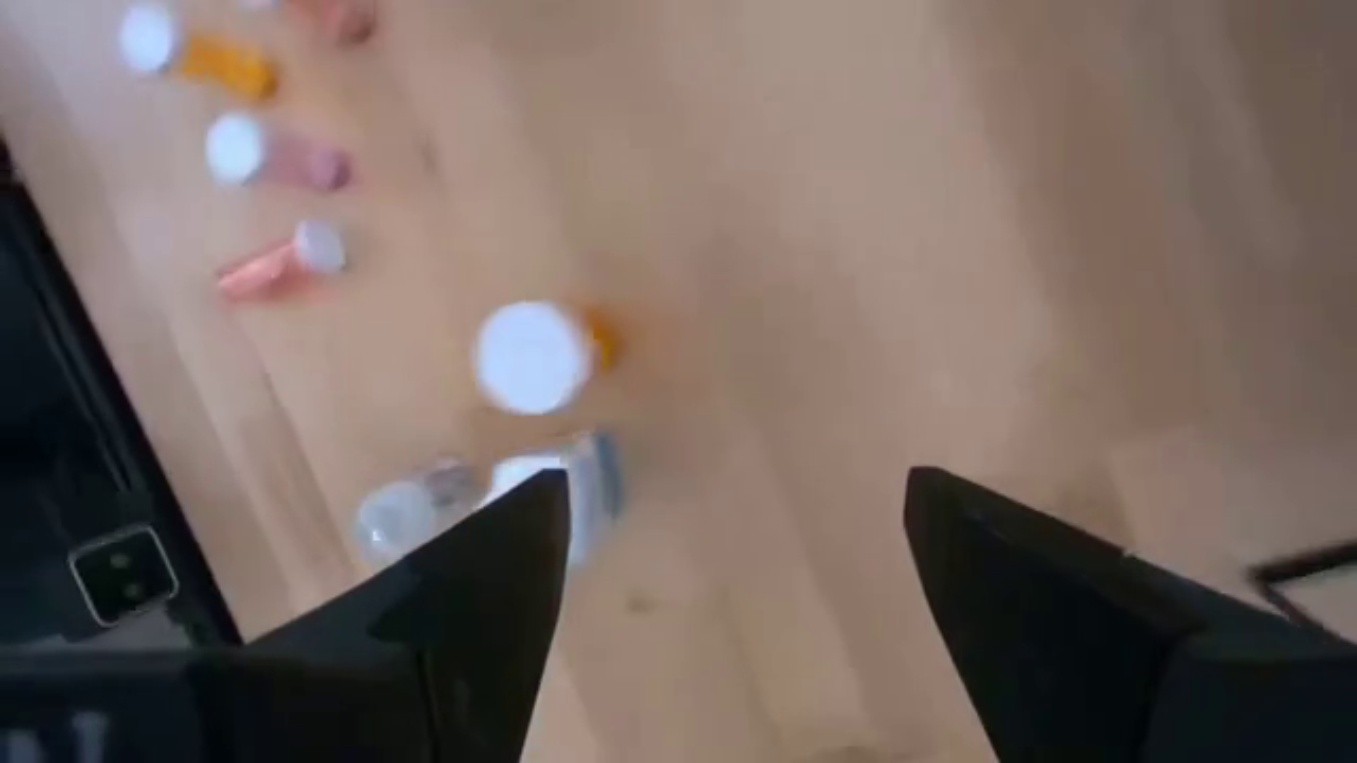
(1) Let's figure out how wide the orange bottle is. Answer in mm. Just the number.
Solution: 44
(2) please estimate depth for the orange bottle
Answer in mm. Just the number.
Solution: 270
